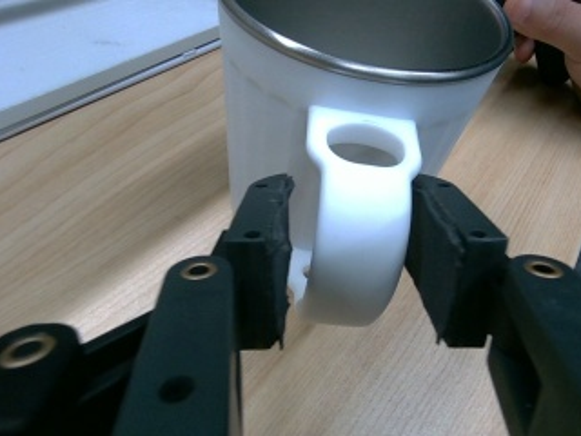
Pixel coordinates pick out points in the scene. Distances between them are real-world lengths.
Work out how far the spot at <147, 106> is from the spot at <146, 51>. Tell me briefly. Close to 3.5 cm.
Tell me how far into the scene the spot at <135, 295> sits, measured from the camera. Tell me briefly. Approximately 16.0 cm.
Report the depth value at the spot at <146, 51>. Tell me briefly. 23.6 cm or so.
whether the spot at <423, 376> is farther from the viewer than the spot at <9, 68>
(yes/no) no
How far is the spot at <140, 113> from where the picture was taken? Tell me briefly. The camera is 22.4 cm from the spot at <140, 113>.
